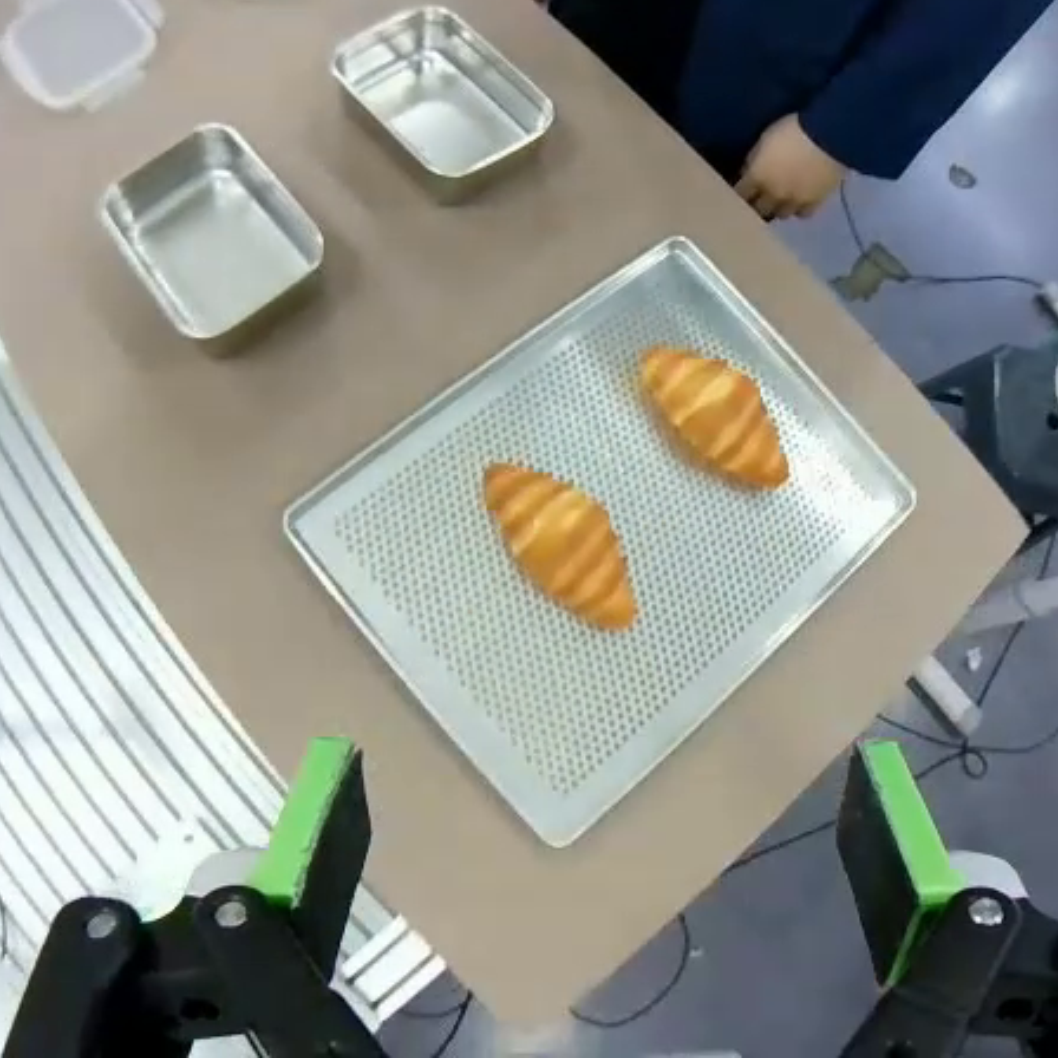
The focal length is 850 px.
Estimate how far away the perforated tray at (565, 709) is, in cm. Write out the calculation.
True size ≈ 30.5 cm
Opposite edges: (471, 375), (741, 679)
Size in the image = sqrt((741 - 471)^2 + (679 - 375)^2) = 407 px
Depth = focal length * true size / size in the image = 850 * 30.5 / 407 = 63.7 cm
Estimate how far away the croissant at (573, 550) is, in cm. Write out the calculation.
True size ≈ 14.3 cm
Opposite edges: (490, 466), (633, 610)
Size in the image = sqrt((633 - 490)^2 + (610 - 466)^2) = 203 px
Depth = focal length * true size / size in the image = 850 * 14.3 / 203 = 59.9 cm
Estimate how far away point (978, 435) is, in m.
1.336
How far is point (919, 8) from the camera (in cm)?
58.9
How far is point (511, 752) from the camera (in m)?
0.575
